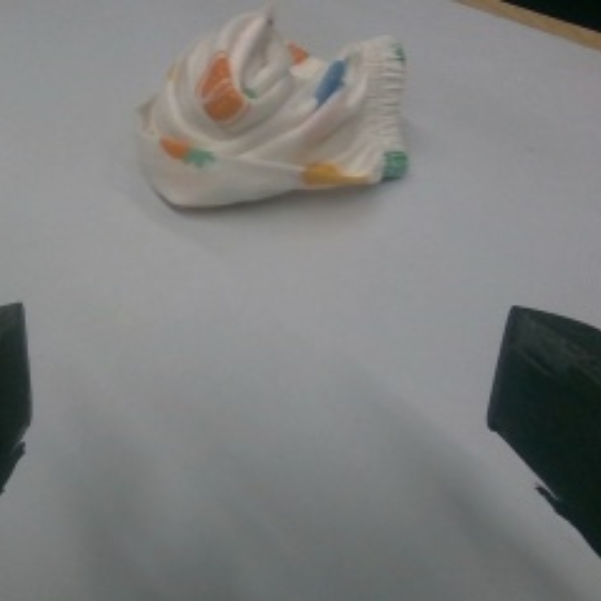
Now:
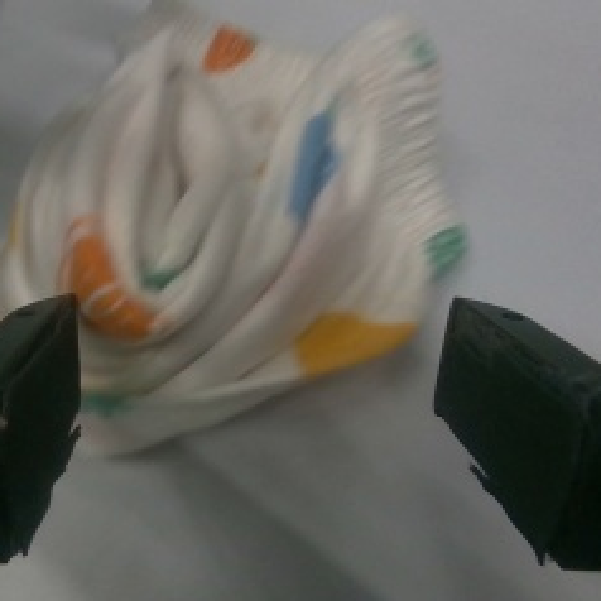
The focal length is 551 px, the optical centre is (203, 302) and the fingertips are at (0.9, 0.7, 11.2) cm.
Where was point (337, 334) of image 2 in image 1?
[326, 174]
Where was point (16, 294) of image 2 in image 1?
[166, 108]
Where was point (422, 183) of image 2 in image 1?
[388, 124]
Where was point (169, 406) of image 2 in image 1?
[233, 167]
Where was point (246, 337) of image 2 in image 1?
[281, 144]
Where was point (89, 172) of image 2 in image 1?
[226, 38]
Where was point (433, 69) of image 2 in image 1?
[404, 62]
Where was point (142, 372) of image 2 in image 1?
[224, 145]
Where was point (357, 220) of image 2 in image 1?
[348, 115]
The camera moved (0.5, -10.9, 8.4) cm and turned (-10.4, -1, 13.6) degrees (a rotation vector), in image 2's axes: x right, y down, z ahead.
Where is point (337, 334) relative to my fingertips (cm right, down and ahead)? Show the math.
In image 1: (326, 174)
Lens distortion: small
With the camera's turn undone = (326, 174) rotated by (10.4, 1, -13.6) degrees = (296, 34)
Parallax in y = 34 - 334 = -300 px
Pixels from centre = 34 - 302 = -268 px
Depth = (focal length * move down - pixels from centre * move ahead) / parallax = (551 * (-10.9) - (-268) * 8.4) / (-300) = (-6005.9 - (-2251.2)) / (-300) = -3754.7 / (-300) = 12.5 cm
Right of the camera = (x - centre x) * depth / focal length = (337 - 203) * 12.5 / 551 = 3.0 cm
Down from the camera = (y - centre y) * depth / focal length = (334 - 302) * 12.5 / 551 = 0.7 cm
From the fingertips = (right, down, depth) - fingertips = (3.0, 0.7, 12.5) - (0.9, 0.7, 11.2) = (2.1, 0.0, 1.3) cm
Between the fingers? maybe
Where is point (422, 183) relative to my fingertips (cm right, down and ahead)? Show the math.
In image 1: (388, 124)
Lens distortion: small
With the camera's turn undone = (388, 124) rotated by (10.4, 1, -13.6) degrees = (351, -40)
Parallax in y = -40 - 183 = -223 px
Pixels from centre = -40 - 302 = -342 px
Depth = (focal length * move down - pixels from centre * move ahead) / parallax = (551 * (-10.9) - (-342) * 8.4) / (-223) = (-6005.9 - (-2872.8)) / (-223) = -3133.1 / (-223) = 14.0 cm
Right of the camera = (x - centre x) * depth / focal length = (422 - 203) * 14.0 / 551 = 5.6 cm
Down from the camera = (y - centre y) * depth / focal length = (183 - 302) * 14.0 / 551 = -3.0 cm
From the fingertips = (right, down, depth) - fingertips = (5.6, -3.0, 14.0) - (0.9, 0.7, 11.2) = (4.7, -3.7, 2.8) cm
Between the fingers? no
